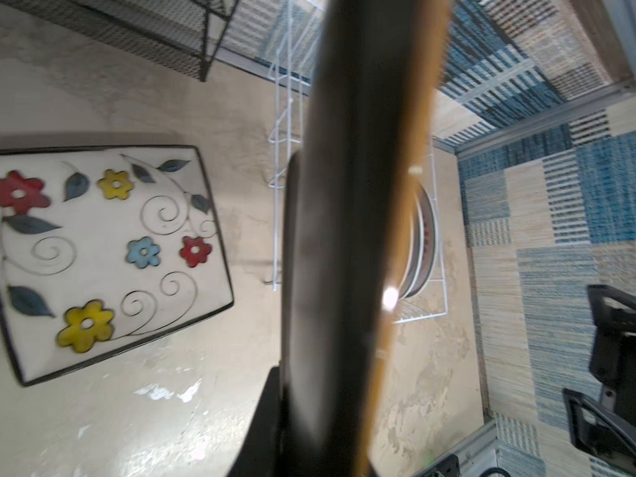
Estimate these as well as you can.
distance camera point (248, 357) about 0.393 m
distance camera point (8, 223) about 0.245 m
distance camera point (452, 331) about 0.711 m
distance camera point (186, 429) about 0.337 m
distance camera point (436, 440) about 0.624 m
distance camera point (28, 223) about 0.254 m
